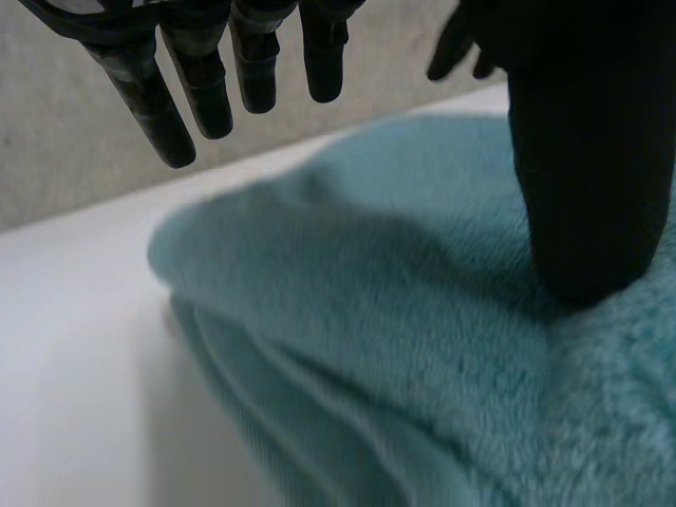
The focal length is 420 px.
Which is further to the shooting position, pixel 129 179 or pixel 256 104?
pixel 129 179

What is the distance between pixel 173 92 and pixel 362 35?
0.313 meters

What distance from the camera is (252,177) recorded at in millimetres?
557

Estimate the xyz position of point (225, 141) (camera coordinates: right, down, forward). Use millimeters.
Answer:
(-166, -170, 607)

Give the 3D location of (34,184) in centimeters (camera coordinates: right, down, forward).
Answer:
(-37.6, -9.0, 50.7)

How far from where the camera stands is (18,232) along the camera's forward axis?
498 millimetres

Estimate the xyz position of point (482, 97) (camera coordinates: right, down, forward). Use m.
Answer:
(0.267, -0.297, 0.769)

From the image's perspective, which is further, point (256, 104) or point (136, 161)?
point (136, 161)

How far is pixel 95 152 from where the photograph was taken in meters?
0.529

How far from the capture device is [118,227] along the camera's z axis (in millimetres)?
483

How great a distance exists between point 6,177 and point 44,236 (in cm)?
8.6

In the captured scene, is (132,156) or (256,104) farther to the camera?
(132,156)

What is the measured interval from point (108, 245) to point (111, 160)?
0.152 m

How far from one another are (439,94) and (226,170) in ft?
1.423

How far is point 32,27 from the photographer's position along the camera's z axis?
0.462 metres

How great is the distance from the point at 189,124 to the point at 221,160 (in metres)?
0.065

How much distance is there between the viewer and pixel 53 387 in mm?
314

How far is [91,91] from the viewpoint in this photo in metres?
0.507

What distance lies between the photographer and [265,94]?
30.4cm

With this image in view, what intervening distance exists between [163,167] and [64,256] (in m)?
0.189

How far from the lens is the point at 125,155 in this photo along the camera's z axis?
1.796ft
